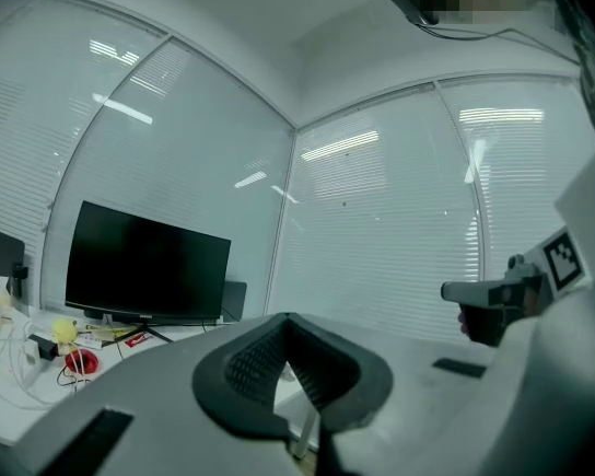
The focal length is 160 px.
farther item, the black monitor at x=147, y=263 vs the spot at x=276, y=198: The spot at x=276, y=198.
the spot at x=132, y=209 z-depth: 20.4 inches.
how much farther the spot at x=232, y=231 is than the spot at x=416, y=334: 13.3 inches.
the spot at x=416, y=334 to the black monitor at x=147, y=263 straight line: 44.2 inches.
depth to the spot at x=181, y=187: 27.3 inches.
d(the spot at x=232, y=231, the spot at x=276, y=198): 17.6 inches.
